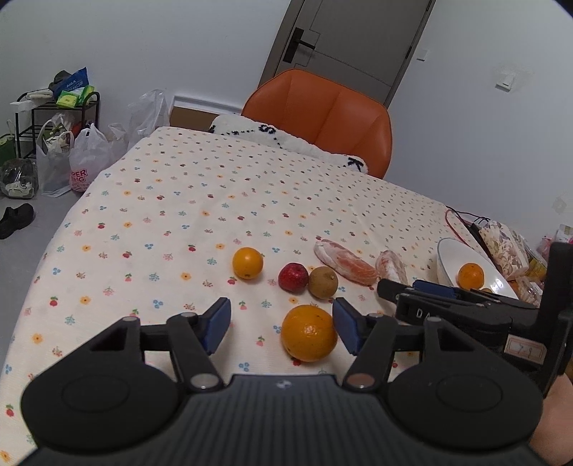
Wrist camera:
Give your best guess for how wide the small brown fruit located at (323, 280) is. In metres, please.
About 0.025 m
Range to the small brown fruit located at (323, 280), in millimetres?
About 218 mm
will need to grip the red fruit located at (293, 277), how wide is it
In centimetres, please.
About 2.4 cm
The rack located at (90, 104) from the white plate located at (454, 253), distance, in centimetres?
About 181.5 cm
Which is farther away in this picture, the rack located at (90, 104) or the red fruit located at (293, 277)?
The rack
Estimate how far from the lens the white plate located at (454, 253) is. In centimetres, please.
About 34.7 cm
